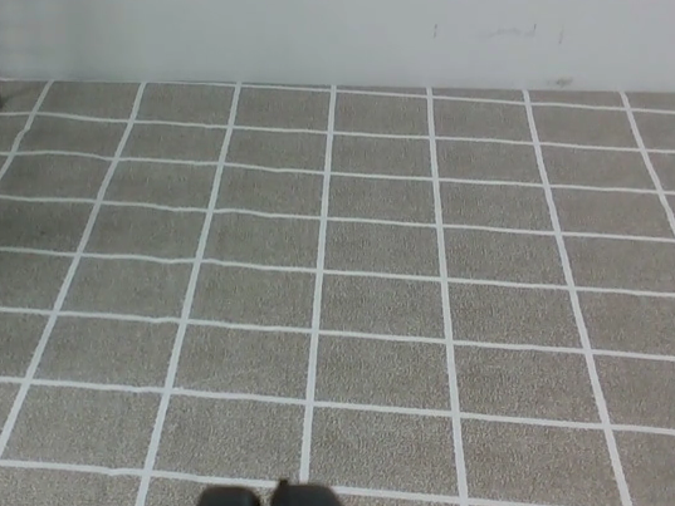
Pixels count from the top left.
**Please report the distance between the lens and the spot at pixel x=98, y=499.**
13.4 in.

**Next, the distance between the spot at pixel x=351, y=10 and the spot at pixel x=386, y=442.**
11.3 in.

**How far does the camera sit from the spot at pixel x=351, y=10?**
23.2 in.

**In this image, which is closer: the spot at pixel x=279, y=472 or the spot at pixel x=38, y=280?**
The spot at pixel x=279, y=472.

**Say whether the spot at pixel x=60, y=499 is located less than 7 in from the camera that shot this.**
No.

**What's the depth to the spot at pixel x=611, y=467?**
14.3 in.

**How far would I have to move to get from the spot at pixel x=611, y=467 to the spot at pixel x=38, y=280 in a straight line?**
8.8 in.

**I'd like the distance from the camera to the spot at pixel x=386, y=442.**
14.6 in.

